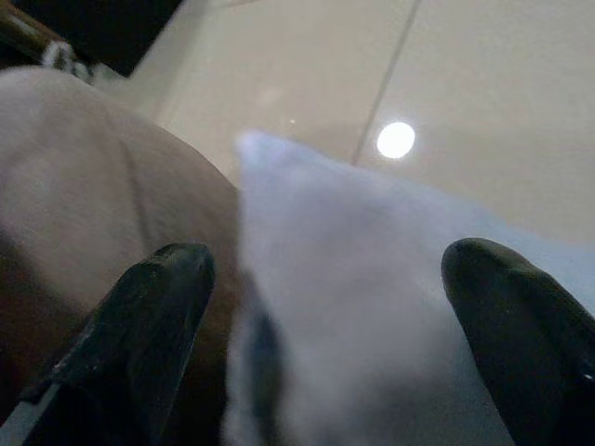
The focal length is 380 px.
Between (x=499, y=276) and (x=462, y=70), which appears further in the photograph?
(x=462, y=70)

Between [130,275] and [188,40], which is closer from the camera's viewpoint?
[130,275]

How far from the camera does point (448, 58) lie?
50.4 cm

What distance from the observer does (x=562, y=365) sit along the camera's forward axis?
0.06 m

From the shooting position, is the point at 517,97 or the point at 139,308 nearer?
the point at 139,308

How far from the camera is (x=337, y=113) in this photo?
58.8cm

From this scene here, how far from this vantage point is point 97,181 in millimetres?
198

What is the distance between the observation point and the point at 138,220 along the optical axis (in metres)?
0.19

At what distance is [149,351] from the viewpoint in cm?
6.5

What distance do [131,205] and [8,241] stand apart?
5.6cm

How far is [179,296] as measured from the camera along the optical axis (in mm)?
79

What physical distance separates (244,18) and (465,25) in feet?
1.67

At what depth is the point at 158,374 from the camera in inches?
2.69

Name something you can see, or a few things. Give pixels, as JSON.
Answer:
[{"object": "grey fabric", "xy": [371, 280]}]

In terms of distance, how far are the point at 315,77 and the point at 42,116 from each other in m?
0.49

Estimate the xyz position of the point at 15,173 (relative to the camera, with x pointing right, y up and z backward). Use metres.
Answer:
(-0.140, 0.025, -0.185)

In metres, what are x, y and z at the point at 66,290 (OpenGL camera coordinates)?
(-0.091, -0.026, -0.146)

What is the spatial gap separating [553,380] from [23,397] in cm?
8.4
